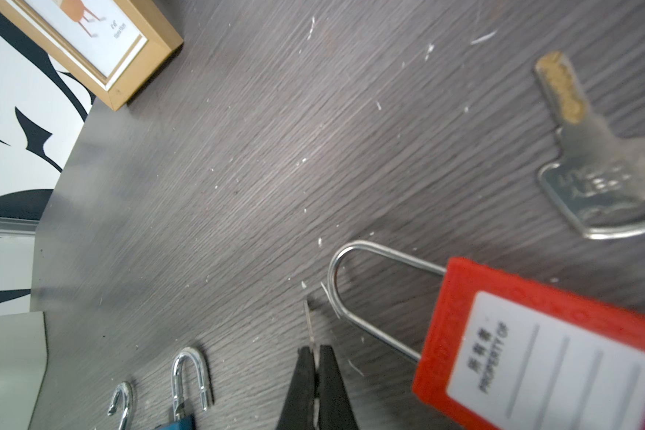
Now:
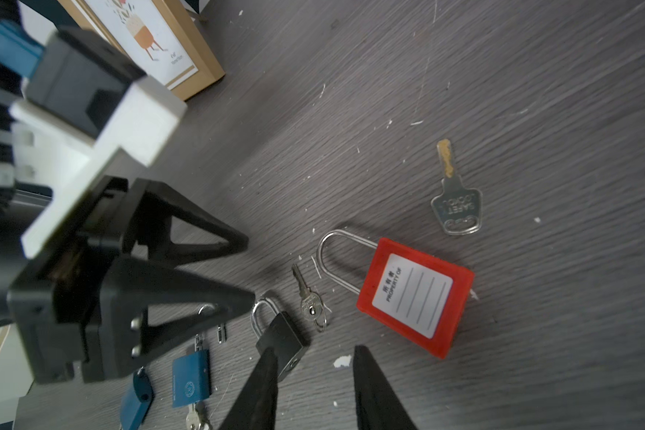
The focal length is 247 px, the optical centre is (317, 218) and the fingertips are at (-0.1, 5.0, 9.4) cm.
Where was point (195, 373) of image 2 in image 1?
out of view
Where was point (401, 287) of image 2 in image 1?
[513, 365]
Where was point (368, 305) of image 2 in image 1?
[440, 395]
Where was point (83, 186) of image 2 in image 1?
out of view
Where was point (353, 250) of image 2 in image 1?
[390, 272]
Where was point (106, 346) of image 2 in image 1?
out of view
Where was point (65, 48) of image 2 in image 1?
out of view
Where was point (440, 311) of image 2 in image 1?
[635, 429]
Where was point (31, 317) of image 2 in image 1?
out of view
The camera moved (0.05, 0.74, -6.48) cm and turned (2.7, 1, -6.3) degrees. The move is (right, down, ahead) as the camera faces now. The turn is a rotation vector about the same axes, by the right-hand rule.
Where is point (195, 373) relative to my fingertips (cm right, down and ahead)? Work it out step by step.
Match in image 1: out of view, so can't triangulate
Estimated depth ≈ 19.9 cm
Right of the camera ≈ -9.8 cm
Down from the camera ≈ 11.8 cm
From the fingertips = (right, down, depth) - fingertips = (-9.8, 11.8, 19.9) - (-0.1, 5.0, 9.4) = (-9.7, 6.8, 10.5) cm
Is that point where the fingertips would close? no
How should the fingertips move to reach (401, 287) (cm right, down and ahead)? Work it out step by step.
Match in image 1: (513, 365)
Lens distortion: small
Without the rotation = (513, 365) rotated by (-2.7, -1, 6.3) degrees = (494, 400)
Parallax in y = 400 - 287 = 113 px
Pixels from centre = 400 - 218 = 182 px
Depth = (focal length × move down - pixels from centre × move ahead) / parallax = (247 × 0.74 - 182 × (-6.48)) / 113 = (182.78 - (-1179.36)) / 113 = 1362.14 / 113 = 12.1 cm
Right of the camera ≈ 4.1 cm
Down from the camera ≈ 3.2 cm
From the fingertips = (right, down, depth) - fingertips = (4.1, 3.2, 12.1) - (-0.1, 5.0, 9.4) = (4.2, -1.8, 2.7) cm
Is that point where the fingertips would close? no
